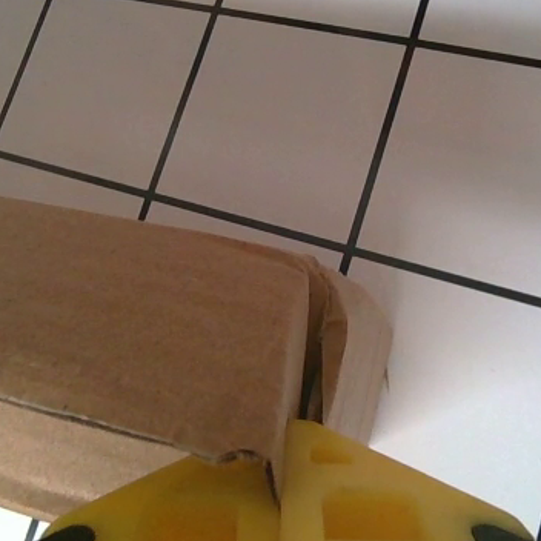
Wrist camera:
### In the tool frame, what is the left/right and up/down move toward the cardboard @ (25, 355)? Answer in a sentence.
I'd say 1.6 in to the left and 0.5 in up.

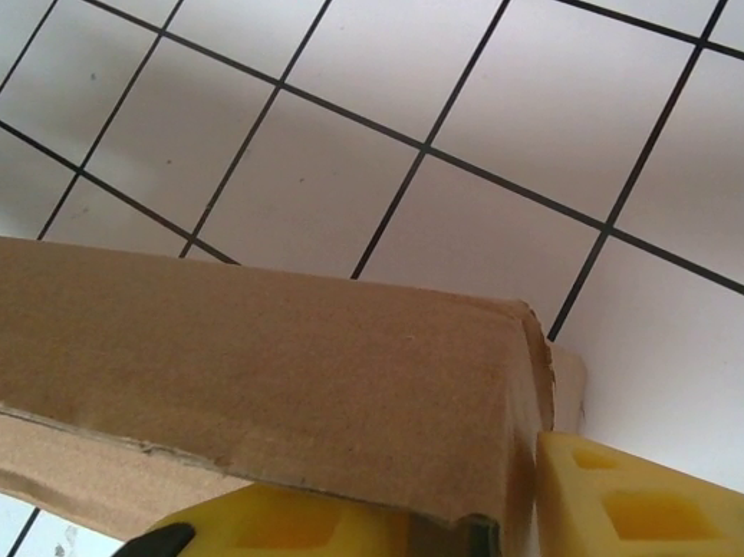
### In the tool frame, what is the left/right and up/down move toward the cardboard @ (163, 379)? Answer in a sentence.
I'd say 1.8 in to the left and 0.7 in up.

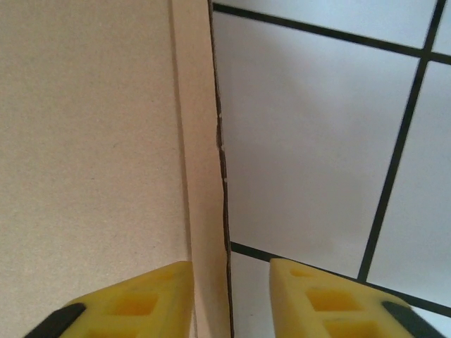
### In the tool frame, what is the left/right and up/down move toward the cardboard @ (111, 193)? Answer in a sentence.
I'd say 2.1 in to the left and 0.3 in up.

